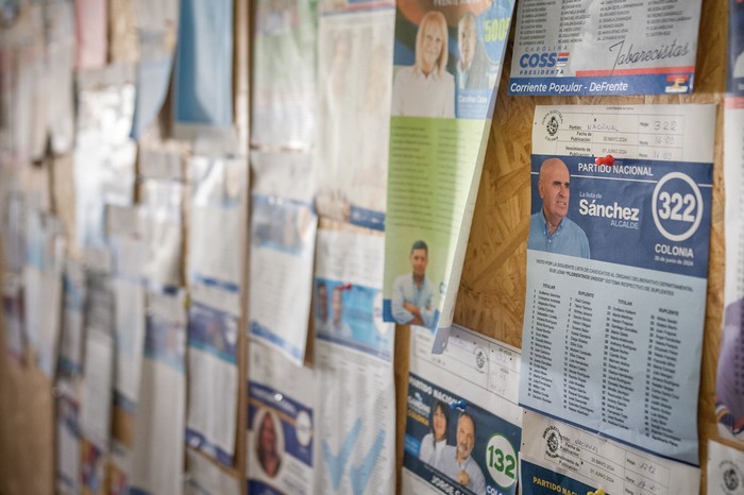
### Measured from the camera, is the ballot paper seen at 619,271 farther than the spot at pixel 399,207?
No.

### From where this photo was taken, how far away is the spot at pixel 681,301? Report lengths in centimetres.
Roughly 83.2 centimeters.

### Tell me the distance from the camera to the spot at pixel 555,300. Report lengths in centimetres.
Around 92.1 centimeters.

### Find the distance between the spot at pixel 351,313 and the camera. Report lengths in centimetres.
The depth is 117.7 centimeters.

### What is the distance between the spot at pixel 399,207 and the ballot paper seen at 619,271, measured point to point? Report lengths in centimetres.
25.7 centimeters or so.

